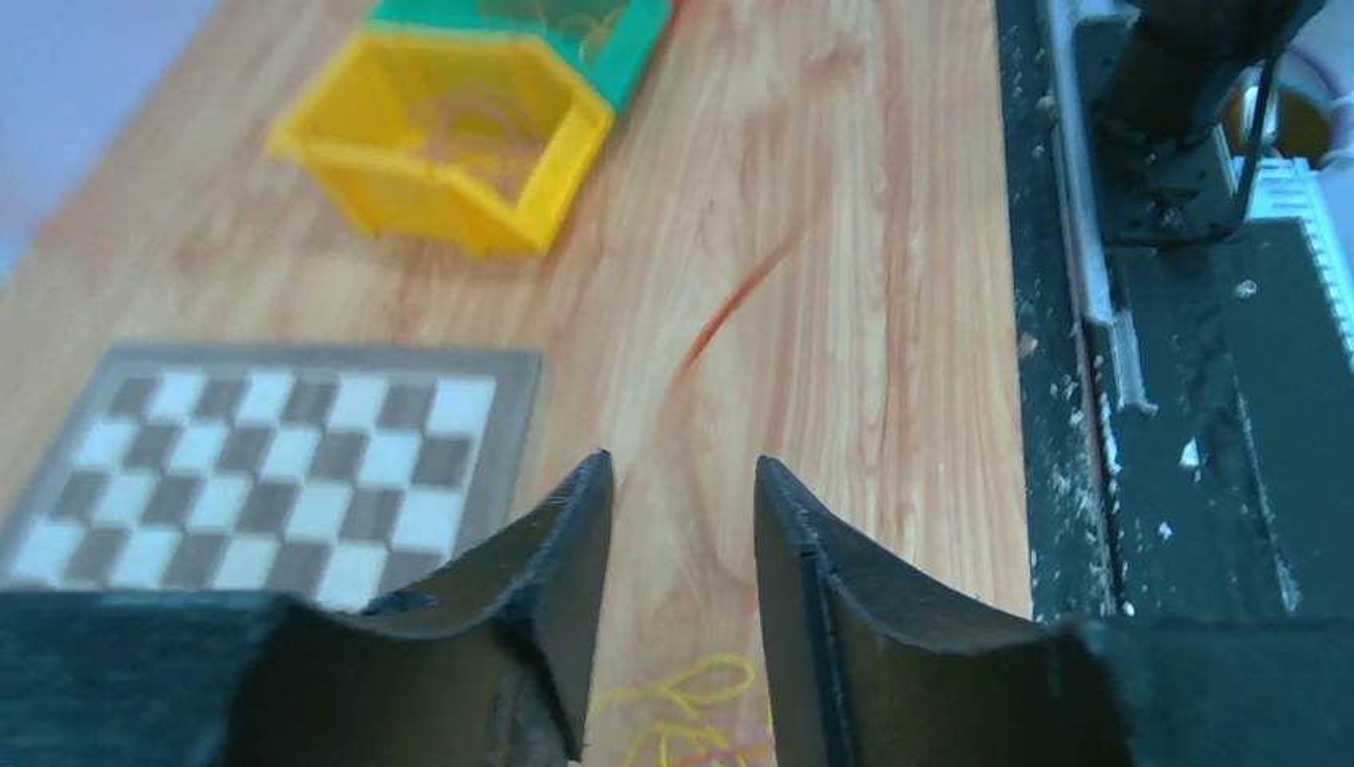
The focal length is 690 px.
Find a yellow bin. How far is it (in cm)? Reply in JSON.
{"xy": [447, 136], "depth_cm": 51.4}
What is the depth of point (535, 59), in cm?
43.5
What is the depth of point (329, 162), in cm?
40.9
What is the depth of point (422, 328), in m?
0.431
